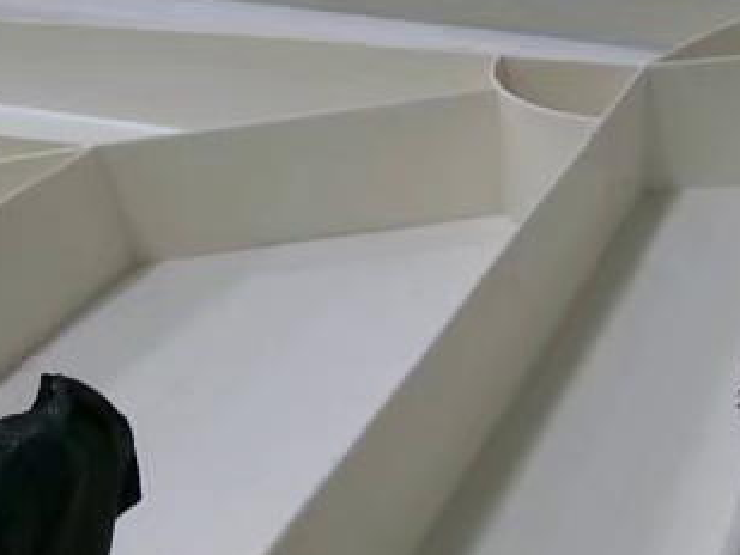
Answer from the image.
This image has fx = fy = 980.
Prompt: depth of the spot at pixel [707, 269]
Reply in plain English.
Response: Looking through the camera, the spot at pixel [707, 269] is about 0.235 meters away.

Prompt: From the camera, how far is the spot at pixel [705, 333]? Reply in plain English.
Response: The estimated depth of the spot at pixel [705, 333] from the camera is 0.215 meters.

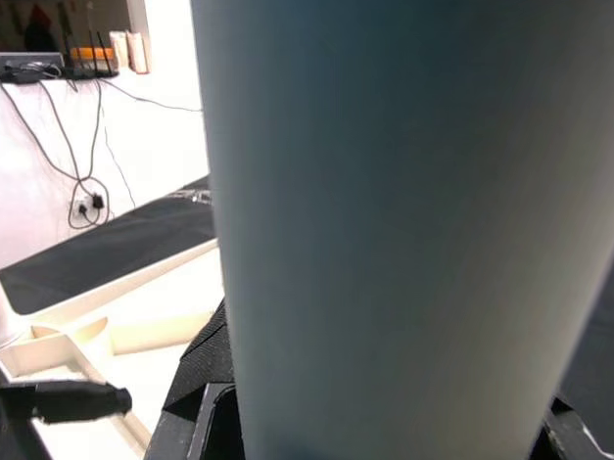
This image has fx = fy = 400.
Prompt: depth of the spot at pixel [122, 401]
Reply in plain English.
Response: Looking through the camera, the spot at pixel [122, 401] is about 0.247 meters away.

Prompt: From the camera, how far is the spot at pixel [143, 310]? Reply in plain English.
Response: The estimated depth of the spot at pixel [143, 310] from the camera is 0.407 meters.

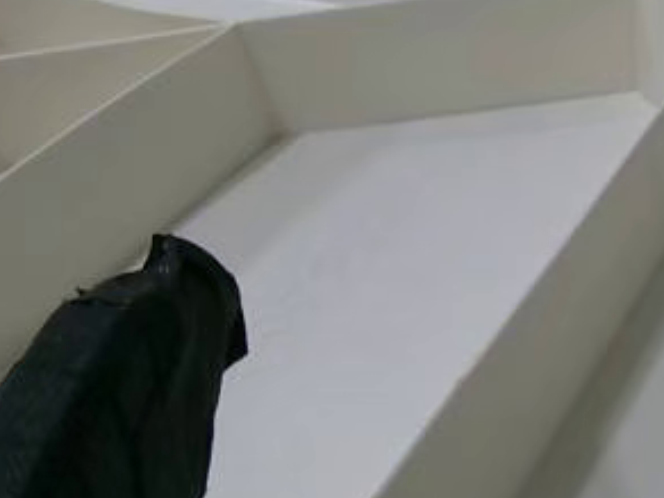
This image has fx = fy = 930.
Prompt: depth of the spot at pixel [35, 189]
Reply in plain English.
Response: Looking through the camera, the spot at pixel [35, 189] is about 0.236 meters away.

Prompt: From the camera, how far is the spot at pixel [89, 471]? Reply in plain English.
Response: The estimated depth of the spot at pixel [89, 471] from the camera is 0.072 meters.

